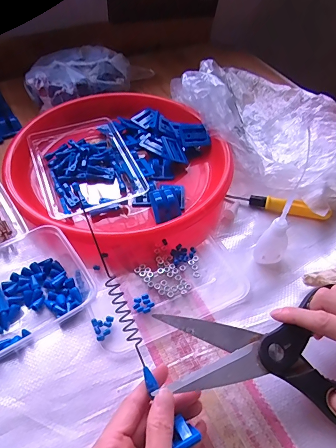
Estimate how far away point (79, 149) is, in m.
0.452
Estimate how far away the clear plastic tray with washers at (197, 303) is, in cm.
37.2
